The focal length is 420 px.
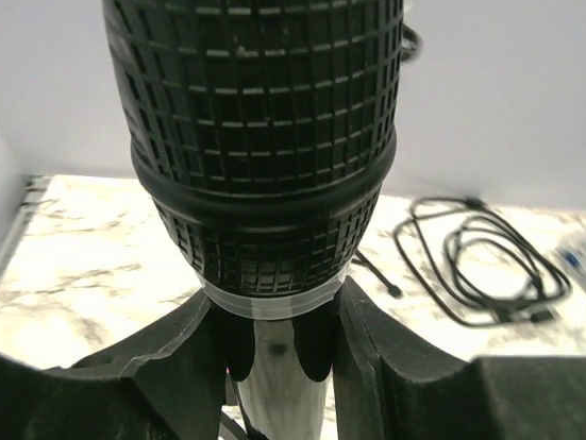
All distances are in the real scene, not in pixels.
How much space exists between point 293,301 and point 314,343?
2.4 cm

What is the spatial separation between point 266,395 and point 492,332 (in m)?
0.536

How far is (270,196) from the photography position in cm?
7.1

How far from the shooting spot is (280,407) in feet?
0.427

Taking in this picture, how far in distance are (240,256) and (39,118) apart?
2.110ft

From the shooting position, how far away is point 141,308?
0.529 metres

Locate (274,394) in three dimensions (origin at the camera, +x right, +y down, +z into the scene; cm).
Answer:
(-0.6, 5.3, 12.6)

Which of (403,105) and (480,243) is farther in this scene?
(480,243)

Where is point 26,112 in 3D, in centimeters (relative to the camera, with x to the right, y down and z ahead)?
(-37.4, -15.1, 59.2)

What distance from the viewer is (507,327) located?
574 mm

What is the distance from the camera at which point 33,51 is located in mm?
529

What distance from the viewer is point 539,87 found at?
1.883ft

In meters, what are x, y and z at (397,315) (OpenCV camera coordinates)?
(0.144, 0.132, 0.567)

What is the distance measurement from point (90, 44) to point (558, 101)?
0.639 m

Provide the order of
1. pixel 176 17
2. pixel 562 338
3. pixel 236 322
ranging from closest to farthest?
pixel 176 17, pixel 236 322, pixel 562 338

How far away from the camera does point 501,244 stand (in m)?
0.678

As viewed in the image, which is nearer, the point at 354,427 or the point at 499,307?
the point at 354,427

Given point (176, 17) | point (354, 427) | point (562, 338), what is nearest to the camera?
point (176, 17)

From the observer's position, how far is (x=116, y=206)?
63.6 cm

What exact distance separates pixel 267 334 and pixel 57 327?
48.9cm

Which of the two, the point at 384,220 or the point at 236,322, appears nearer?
the point at 236,322

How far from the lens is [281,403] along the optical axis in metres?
0.129

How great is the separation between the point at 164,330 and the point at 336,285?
0.042 metres
